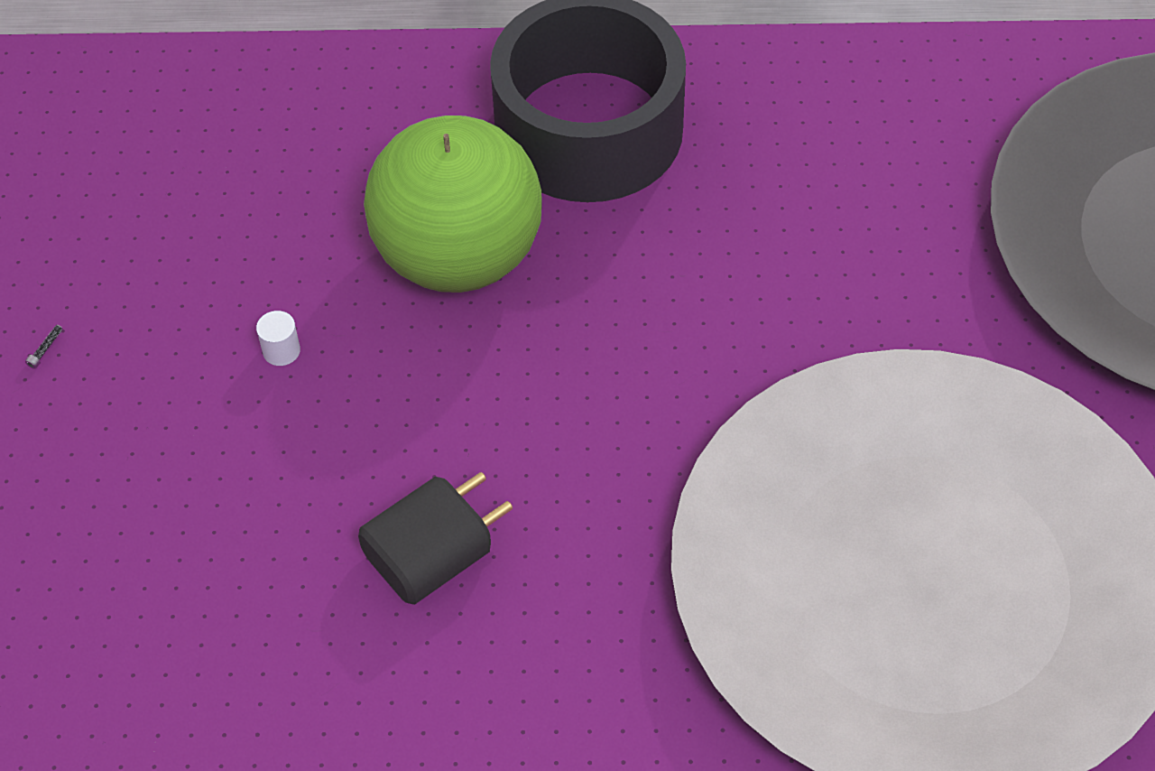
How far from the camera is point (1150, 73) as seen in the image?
98.7cm

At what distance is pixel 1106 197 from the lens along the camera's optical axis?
3.152 ft

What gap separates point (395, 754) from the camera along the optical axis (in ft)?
2.658

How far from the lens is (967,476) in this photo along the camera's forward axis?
2.869 ft

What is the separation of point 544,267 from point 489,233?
65 mm

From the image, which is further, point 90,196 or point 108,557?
point 90,196

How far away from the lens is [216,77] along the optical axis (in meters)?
1.019

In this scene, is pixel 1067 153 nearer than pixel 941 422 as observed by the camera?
No

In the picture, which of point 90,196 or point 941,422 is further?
point 90,196

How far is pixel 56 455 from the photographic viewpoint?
89.3cm

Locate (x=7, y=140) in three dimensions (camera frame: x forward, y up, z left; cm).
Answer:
(99.7, 12.3, 28.7)

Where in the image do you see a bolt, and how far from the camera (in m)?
(43, 348), 0.921 m

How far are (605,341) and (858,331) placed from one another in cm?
11.8

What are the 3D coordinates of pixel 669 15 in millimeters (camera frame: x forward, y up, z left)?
(2177, 406, -102)

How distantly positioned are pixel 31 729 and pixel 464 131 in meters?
0.321

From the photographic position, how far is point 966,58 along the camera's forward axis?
1.018m

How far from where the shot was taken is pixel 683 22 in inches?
85.50

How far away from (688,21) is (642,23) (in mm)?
1226
